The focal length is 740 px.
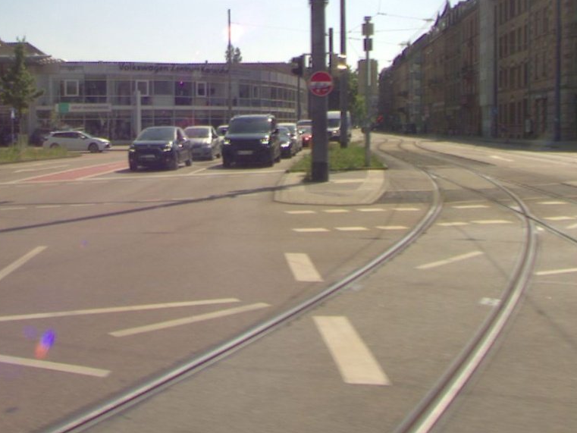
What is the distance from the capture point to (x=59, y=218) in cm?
1201

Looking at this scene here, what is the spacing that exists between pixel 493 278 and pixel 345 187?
10477 millimetres

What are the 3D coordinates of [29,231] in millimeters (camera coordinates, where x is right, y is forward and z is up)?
(-3746, 10423, -240)

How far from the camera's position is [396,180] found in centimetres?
2136

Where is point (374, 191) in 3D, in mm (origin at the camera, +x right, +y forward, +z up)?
(1775, 16897, 545)

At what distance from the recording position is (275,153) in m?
27.4

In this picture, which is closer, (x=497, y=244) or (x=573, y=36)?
(x=497, y=244)

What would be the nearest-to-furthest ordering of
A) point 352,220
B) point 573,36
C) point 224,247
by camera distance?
point 224,247 < point 352,220 < point 573,36

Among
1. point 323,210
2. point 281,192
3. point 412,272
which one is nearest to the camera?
point 412,272

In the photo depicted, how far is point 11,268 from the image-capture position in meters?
7.48

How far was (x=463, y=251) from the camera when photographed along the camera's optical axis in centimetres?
962

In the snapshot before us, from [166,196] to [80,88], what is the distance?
52016 mm

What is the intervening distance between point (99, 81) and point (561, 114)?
38.9 meters

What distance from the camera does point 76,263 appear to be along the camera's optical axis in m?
7.98

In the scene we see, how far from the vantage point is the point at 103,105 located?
65.0 m

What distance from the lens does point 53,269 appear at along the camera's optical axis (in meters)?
7.49

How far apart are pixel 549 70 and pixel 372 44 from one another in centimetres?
4384

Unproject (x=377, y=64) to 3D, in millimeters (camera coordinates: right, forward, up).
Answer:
(2832, 25292, 4859)

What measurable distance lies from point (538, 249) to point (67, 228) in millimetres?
6288

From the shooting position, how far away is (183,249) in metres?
9.13

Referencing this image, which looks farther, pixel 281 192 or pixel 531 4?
pixel 531 4

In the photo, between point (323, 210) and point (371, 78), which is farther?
point (371, 78)

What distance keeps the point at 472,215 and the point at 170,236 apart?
5.78 metres
